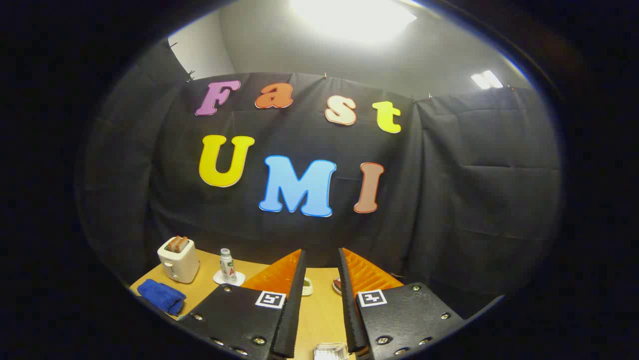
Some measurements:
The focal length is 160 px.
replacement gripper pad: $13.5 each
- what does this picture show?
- it's a fisheye view of a two-fingered gripper over a table with a toaster, a can and a blue cloth, with big colourful letters on a black curtain behind.
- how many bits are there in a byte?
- eight bits
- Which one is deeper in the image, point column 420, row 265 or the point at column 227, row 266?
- point column 420, row 265
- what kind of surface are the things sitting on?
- they're on a light wooden-looking table.
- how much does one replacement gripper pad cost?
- one replacement pad costs $13.5.
